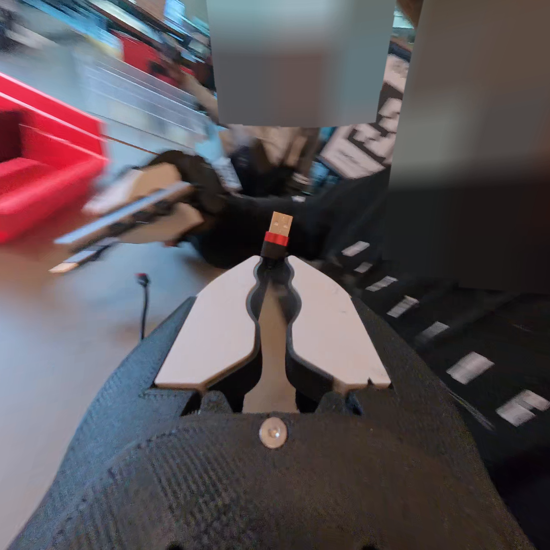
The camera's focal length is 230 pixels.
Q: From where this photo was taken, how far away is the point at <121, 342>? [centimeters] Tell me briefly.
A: The point at <121, 342> is at a depth of 24.3 cm.
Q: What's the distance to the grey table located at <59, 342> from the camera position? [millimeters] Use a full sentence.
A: The grey table located at <59, 342> has a depth from the camera of 218 mm.
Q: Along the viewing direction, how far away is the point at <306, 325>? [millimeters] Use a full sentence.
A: The point at <306, 325> appears at a camera distance of 82 mm.
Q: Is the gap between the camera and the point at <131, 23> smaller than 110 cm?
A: No
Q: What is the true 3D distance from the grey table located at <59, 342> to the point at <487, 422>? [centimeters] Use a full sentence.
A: The point at <487, 422> lies at a distance from the grey table located at <59, 342> of about 40.0 cm.
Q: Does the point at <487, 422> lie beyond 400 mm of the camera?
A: No
